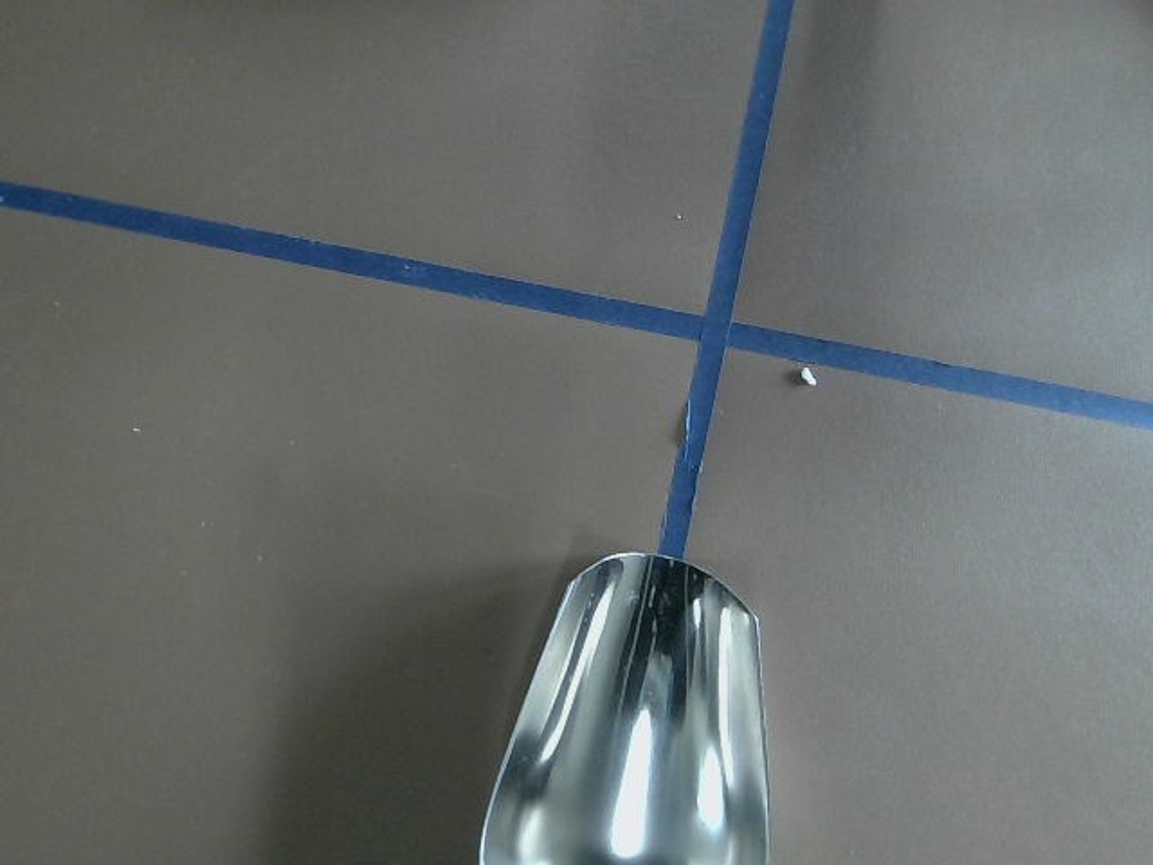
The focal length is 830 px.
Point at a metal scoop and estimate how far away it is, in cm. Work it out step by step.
Location: (635, 761)
Endpoints: (523, 709), (762, 709)
Apparent span = 762 - 523 = 239 px
Real span ~ 8.8 cm
Distance from the camera = focal length * real span / apparent span = 830 * 8.8 / 239 = 30.6 cm
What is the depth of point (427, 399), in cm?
32.4
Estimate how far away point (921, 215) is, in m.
0.323
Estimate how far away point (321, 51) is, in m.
0.329
